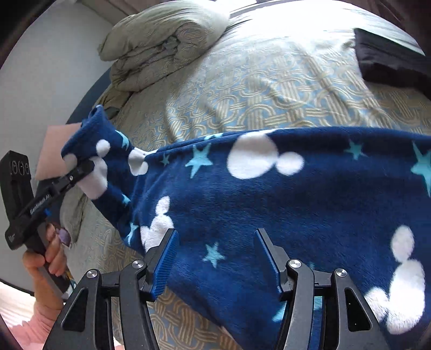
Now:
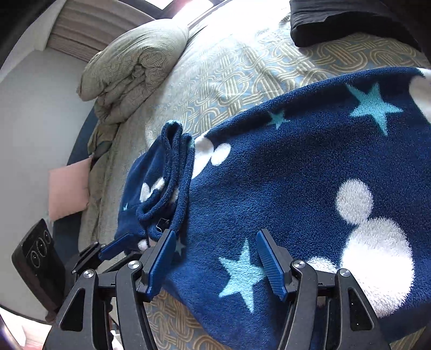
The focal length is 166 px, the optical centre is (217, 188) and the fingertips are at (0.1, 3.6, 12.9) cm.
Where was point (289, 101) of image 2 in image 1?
[371, 137]
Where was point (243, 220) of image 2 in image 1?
[310, 242]
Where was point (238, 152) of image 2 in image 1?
[313, 168]
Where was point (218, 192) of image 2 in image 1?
[283, 206]
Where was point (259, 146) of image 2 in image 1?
[336, 170]
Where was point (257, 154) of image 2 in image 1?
[333, 178]
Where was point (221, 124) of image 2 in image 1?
[292, 131]
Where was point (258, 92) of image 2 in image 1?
[322, 108]
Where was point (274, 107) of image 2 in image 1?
[356, 137]
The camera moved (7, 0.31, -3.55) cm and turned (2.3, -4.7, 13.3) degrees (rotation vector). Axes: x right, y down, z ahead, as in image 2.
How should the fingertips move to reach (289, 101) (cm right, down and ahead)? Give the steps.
Same point in image 1: (371, 137)
Lens distortion: too large to triangulate
Depth by eye ≈ 12.3 cm
Right of the camera ≈ 6.4 cm
Down from the camera ≈ -7.8 cm
From the fingertips = (right, down, depth) - fingertips = (6.4, -7.8, 12.3) - (0.1, 3.6, 12.9) = (6.3, -11.4, -0.6) cm
Would the fingertips close on that exact spot? no
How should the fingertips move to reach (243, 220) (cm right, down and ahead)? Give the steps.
Same point in image 1: (310, 242)
Lens distortion: too large to triangulate
Depth by eye ≈ 13.6 cm
Right of the camera = (x - centre x) × depth / focal length = (243 - 217) × 13.6 / 166 = 2.1 cm
Down from the camera = (y - centre y) × depth / focal length = (220 - 188) × 13.6 / 166 = 2.6 cm
From the fingertips = (right, down, depth) - fingertips = (2.1, 2.6, 13.6) - (0.1, 3.6, 12.9) = (2.0, -1.0, 0.7) cm
Would the fingertips close on that exact spot? maybe
